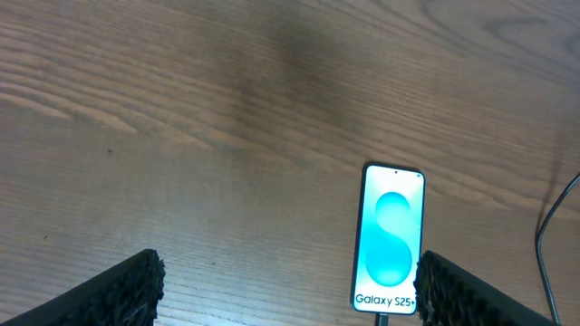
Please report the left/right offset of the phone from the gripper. I'd say 10.8 cm right.
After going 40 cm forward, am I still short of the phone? No.
